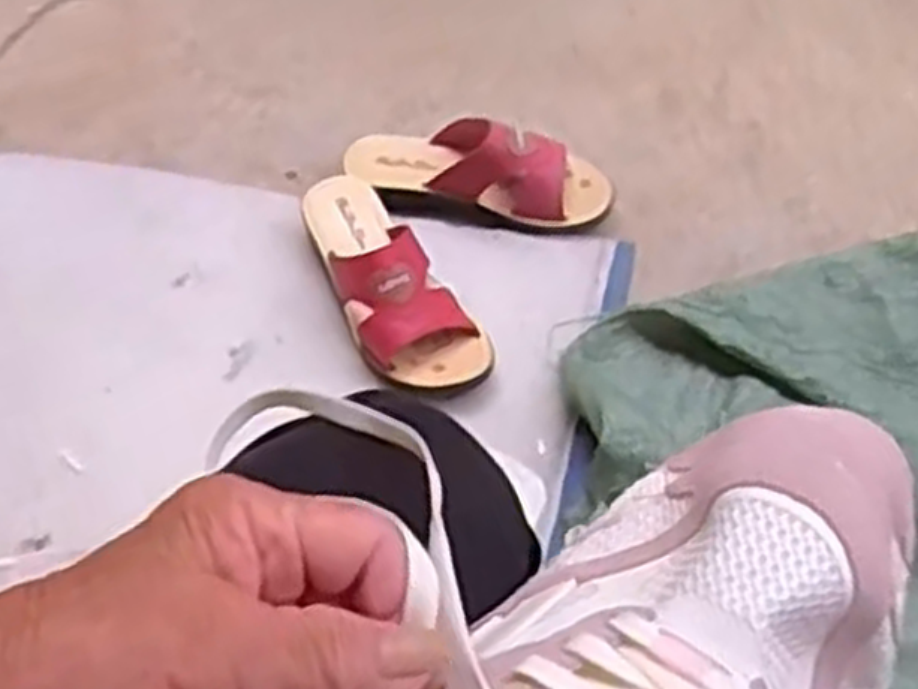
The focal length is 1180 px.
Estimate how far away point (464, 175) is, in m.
0.97
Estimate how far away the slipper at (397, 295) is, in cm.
94.1
